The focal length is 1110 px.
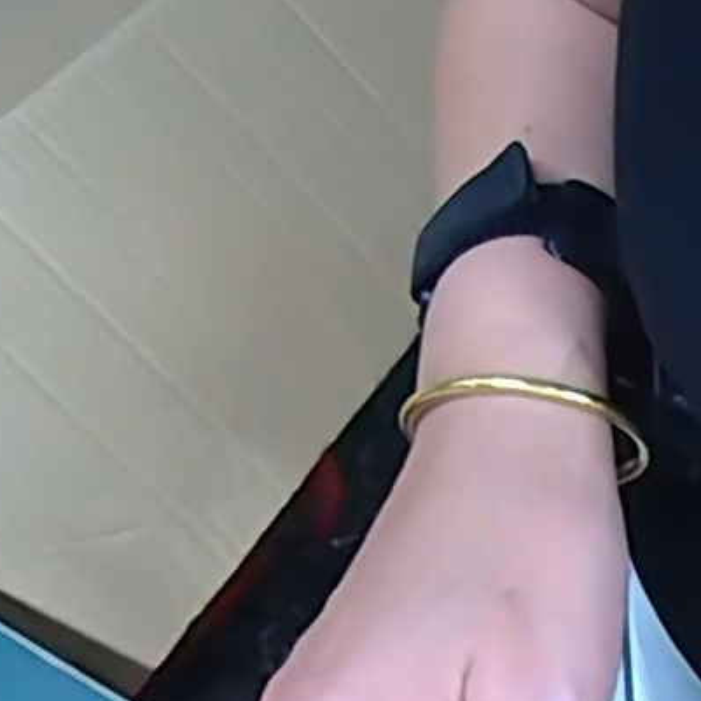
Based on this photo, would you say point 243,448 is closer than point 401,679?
No

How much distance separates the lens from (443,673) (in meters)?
0.224

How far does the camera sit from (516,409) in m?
0.258

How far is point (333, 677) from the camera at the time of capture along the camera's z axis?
9.16 inches

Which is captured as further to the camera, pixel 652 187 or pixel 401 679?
pixel 652 187

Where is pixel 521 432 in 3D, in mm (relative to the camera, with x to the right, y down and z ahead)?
(39, 18, 252)

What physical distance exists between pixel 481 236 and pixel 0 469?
0.843ft

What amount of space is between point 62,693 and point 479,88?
21.9cm

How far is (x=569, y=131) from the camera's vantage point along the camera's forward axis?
0.313 metres

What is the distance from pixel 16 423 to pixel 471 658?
0.296m

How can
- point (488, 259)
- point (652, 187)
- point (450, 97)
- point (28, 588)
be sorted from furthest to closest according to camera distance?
1. point (28, 588)
2. point (450, 97)
3. point (488, 259)
4. point (652, 187)

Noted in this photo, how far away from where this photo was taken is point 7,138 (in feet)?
1.590

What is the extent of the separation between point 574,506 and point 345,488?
30.7cm

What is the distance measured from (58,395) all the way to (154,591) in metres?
0.094

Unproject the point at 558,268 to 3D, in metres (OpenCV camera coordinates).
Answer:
(0.054, -0.021, 0.283)

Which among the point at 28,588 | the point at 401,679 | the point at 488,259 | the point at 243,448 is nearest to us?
the point at 401,679

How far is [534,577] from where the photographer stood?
229 mm

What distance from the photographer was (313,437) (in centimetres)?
54.1

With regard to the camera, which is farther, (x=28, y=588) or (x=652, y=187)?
(x=28, y=588)

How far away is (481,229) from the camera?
29.4 centimetres

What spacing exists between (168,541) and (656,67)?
1.068 feet

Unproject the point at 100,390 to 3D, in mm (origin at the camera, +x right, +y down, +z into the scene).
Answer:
(-106, 16, 489)

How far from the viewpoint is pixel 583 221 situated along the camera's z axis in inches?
11.60
